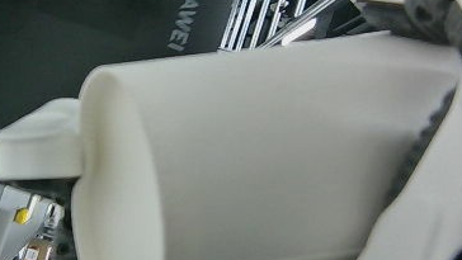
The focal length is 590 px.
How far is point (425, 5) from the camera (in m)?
0.116
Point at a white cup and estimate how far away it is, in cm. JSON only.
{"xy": [229, 195], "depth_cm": 10.5}
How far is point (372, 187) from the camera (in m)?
0.114
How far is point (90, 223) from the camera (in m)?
0.128
